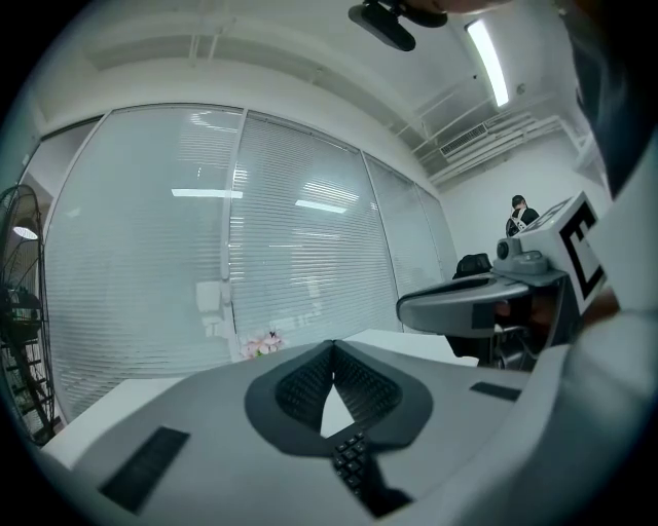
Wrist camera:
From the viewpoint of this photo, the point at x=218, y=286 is 54.5 cm away.
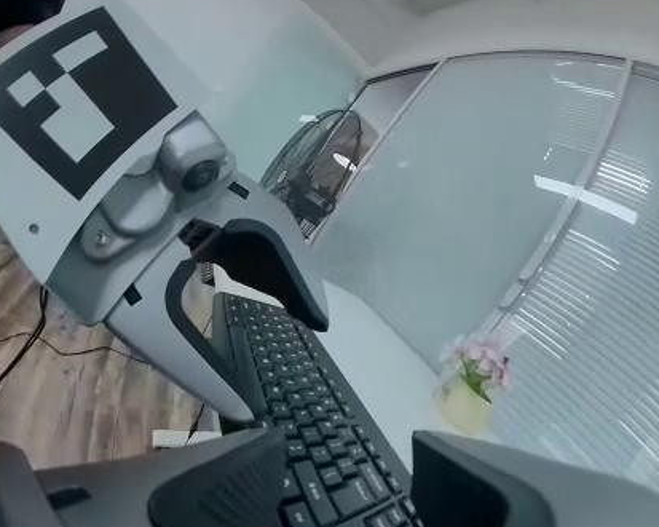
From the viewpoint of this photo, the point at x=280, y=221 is 14.6 cm away.
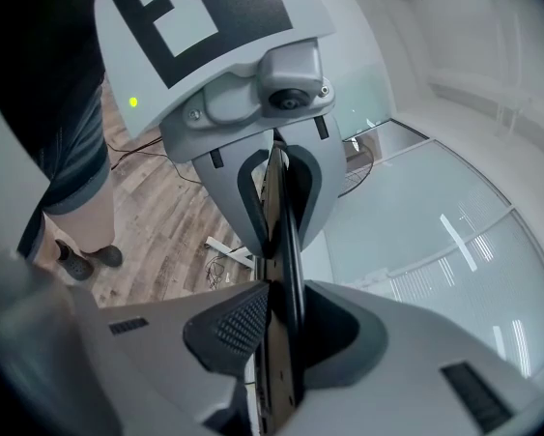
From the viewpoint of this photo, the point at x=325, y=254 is 106.5 cm away.
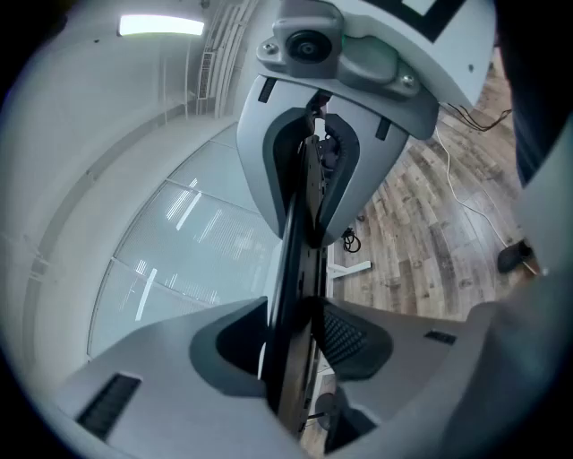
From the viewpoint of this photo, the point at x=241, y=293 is 109.3 cm away.
